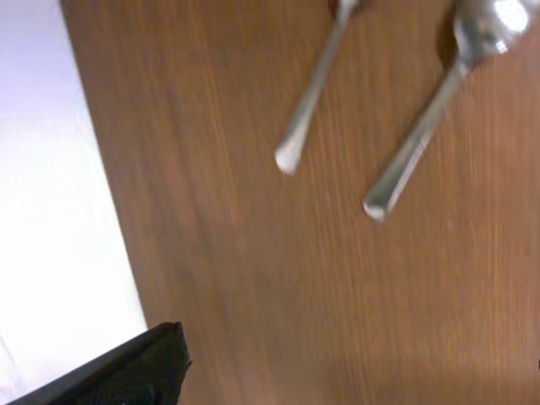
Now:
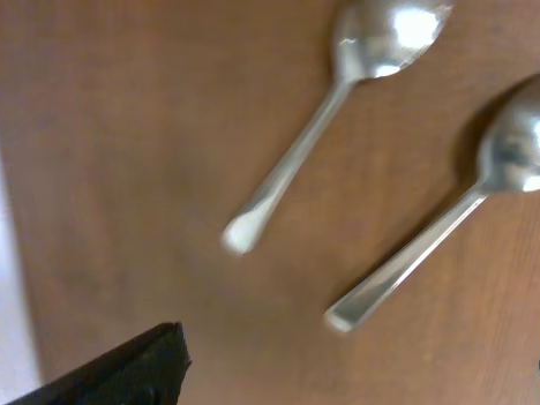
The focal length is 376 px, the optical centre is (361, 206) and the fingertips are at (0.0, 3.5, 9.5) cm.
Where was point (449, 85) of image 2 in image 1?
out of view
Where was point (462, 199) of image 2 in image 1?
[450, 75]
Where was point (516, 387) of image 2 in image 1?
[528, 232]
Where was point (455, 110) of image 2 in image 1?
[430, 8]
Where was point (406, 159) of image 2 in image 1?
[402, 59]
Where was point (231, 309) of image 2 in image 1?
[289, 224]
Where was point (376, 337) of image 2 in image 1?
[406, 216]
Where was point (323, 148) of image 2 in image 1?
[337, 67]
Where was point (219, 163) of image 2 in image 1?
[262, 102]
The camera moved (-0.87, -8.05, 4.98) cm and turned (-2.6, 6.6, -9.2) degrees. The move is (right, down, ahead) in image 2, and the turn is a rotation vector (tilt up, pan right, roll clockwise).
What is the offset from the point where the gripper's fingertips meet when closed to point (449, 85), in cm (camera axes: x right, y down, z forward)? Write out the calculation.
In image 1: out of view, so can't triangulate
Depth by eye ≈ 18.0 cm
Right of the camera = (x − centre x) × depth ÷ focal length = (449 − 361) × 18.0 ÷ 376 = 4.2 cm
Down from the camera = (y − centre y) × depth ÷ focal length = (85 − 206) × 18.0 ÷ 376 = -5.8 cm
Offset = (right, down, depth) − fingertips = (4.2, -5.8, 18.0) − (0.0, 3.5, 9.5) = (4.2, -9.3, 8.5) cm
Between the fingers? no
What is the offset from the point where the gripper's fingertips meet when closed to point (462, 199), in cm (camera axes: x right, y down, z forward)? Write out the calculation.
In image 1: (450, 75)
Lens distortion: small
Without the rotation = (450, 75) rotated by (2.6, -6.6, 9.2) degrees = (427, 71)
Disparity in y = 71 − 199 = -128 px
Pixels from centre = 71 − 206 = -135 px
Depth = (focal length × move down − pixels from centre × move ahead) ÷ disparity = (376 × (-8.05) − (-135) × 4.98) ÷ (-128) = (-3026.8 − (-672.3)) ÷ (-128) = -2354.5 ÷ (-128) = 18.4 cm
Right of the camera = (x − centre x) × depth ÷ focal length = (462 − 361) × 18.4 ÷ 376 = 4.9 cm
Down from the camera = (y − centre y) × depth ÷ focal length = (199 − 206) × 18.4 ÷ 376 = -0.3 cm
Offset = (right, down, depth) − fingertips = (4.9, -0.3, 18.4) − (0.0, 3.5, 9.5) = (4.9, -3.8, 8.9) cm
Between the fingers? no
